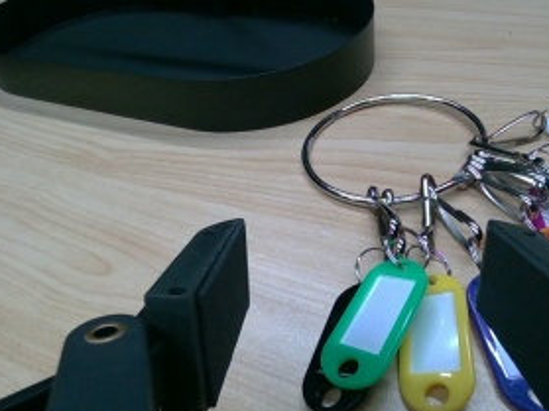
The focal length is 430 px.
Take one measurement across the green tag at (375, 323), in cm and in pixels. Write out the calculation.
Physical size: about 2.0 cm
Edge pixels: (347, 309), (402, 337)
Size in the image = sqrt((402 - 347)^2 + (337 - 309)^2) = 62 px
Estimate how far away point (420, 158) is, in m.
0.198
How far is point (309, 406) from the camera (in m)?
0.120
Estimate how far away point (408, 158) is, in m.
0.199
